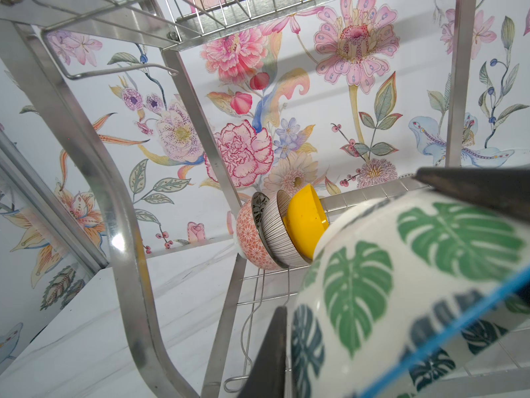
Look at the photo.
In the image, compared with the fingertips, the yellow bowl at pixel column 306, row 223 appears higher.
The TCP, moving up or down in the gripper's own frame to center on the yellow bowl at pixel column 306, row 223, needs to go 7.1 centimetres down.
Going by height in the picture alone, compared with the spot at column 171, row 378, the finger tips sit higher.
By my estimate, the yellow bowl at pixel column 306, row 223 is 28.5 centimetres from the camera.
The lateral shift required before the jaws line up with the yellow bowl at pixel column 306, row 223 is 1.4 centimetres to the right.
